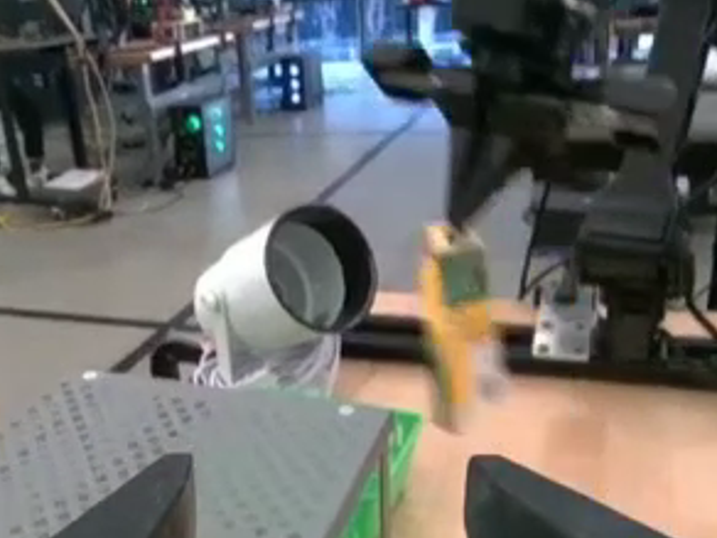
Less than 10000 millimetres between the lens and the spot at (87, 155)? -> Yes.
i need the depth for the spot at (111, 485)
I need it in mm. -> 372
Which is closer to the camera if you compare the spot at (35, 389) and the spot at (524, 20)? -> spot at (524, 20)
